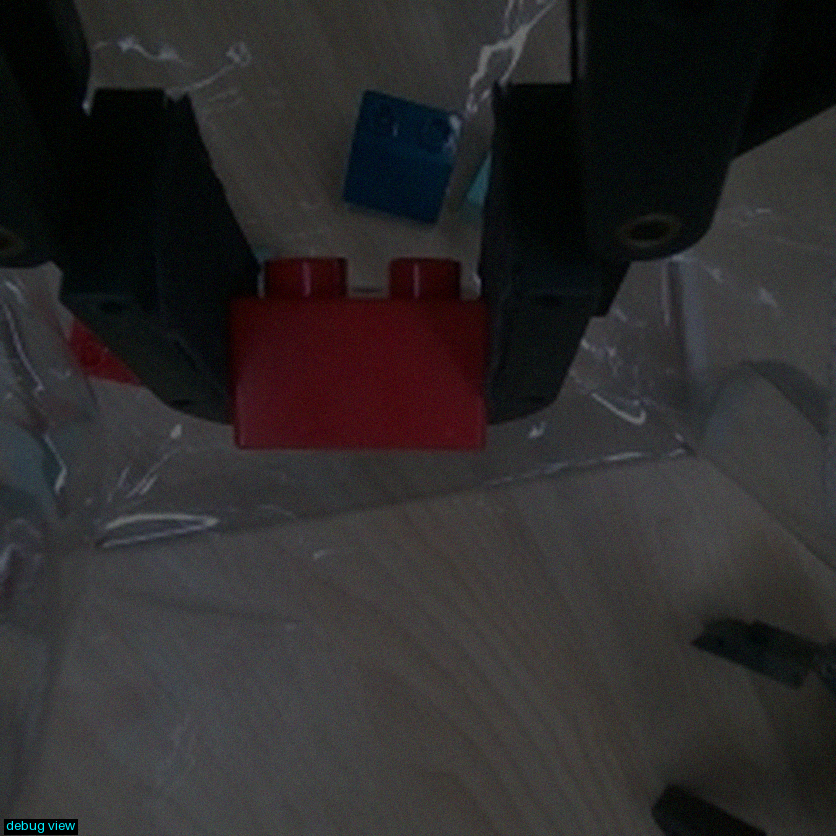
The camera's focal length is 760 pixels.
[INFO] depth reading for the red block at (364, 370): 4 in
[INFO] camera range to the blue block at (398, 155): 9 in
